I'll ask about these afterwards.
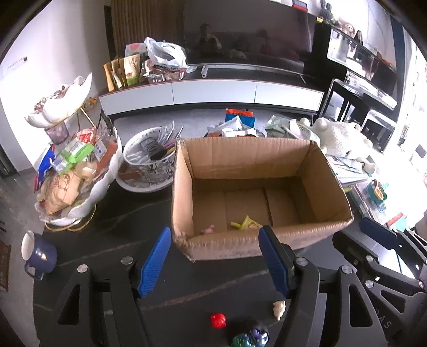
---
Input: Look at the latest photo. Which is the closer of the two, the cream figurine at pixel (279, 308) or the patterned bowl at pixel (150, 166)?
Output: The cream figurine is closer.
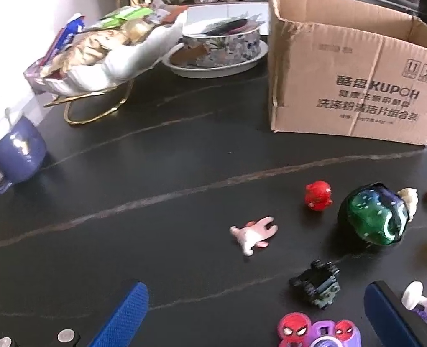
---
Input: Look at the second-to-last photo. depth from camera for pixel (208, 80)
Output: I'd estimate 104.1 centimetres.
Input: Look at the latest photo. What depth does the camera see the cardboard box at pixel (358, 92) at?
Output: The camera is 24.5 centimetres from the cardboard box at pixel (358, 92).
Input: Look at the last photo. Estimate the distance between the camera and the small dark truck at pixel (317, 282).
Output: About 16.1 centimetres from the camera.
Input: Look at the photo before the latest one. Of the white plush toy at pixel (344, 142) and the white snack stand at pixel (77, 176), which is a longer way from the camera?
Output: The white plush toy is farther.
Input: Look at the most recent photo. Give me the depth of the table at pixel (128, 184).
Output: Looks like 29.4 centimetres.
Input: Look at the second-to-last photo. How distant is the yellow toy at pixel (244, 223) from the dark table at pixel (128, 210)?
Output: They're about 25.7 centimetres apart.
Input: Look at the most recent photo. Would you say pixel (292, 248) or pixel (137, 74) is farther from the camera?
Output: Pixel (137, 74) is the farther one.
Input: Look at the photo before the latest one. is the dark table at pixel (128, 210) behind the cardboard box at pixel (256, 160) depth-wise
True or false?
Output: true
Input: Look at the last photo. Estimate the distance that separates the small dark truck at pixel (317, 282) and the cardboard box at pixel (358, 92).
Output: Roughly 20.9 centimetres in a straight line.
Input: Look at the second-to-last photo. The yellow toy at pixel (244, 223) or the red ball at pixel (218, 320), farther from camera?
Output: It would be the yellow toy.
